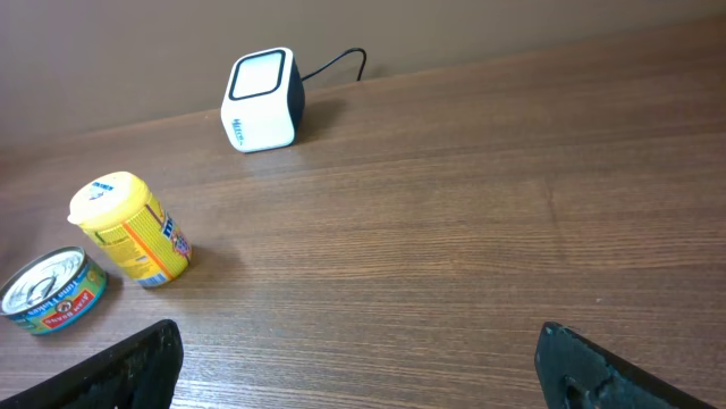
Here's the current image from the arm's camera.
| remaining TCP advance to the can located at (51, 291) | 17.3 cm |
| lateral move to align with the yellow canister located at (119, 215) | 18.2 cm left |
| distance camera to the yellow canister located at (119, 215) | 27.6 cm |
